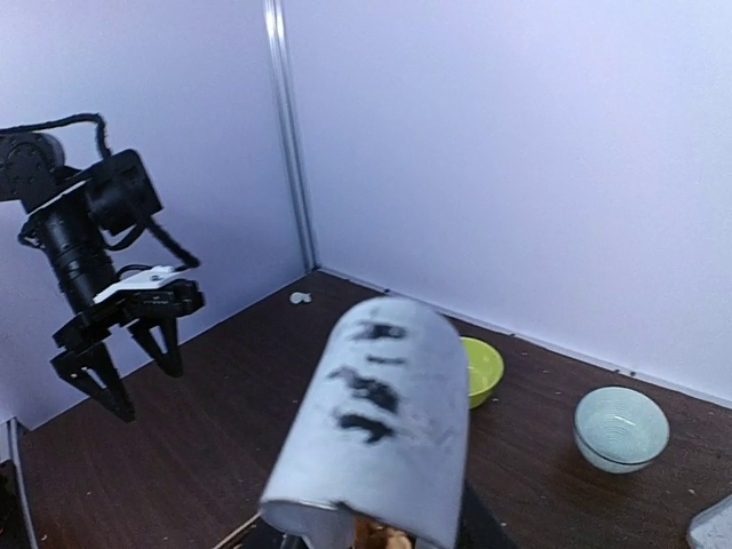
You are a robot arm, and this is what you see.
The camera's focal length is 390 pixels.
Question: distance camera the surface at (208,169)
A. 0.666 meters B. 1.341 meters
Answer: A

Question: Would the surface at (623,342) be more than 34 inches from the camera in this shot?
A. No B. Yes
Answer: A

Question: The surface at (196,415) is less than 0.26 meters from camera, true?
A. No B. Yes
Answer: A

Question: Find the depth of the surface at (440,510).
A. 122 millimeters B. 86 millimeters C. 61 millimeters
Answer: C

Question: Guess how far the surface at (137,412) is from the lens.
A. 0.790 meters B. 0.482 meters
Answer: B

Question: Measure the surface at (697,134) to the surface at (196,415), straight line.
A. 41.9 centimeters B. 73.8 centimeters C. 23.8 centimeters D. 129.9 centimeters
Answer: B

